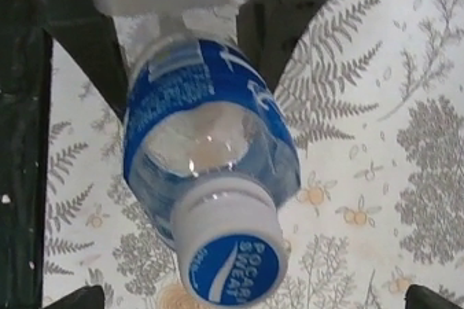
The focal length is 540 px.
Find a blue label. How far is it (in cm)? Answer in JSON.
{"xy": [235, 271], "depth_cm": 14.4}
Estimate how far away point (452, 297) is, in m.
0.404
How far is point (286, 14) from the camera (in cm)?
21.4
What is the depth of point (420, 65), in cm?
38.0
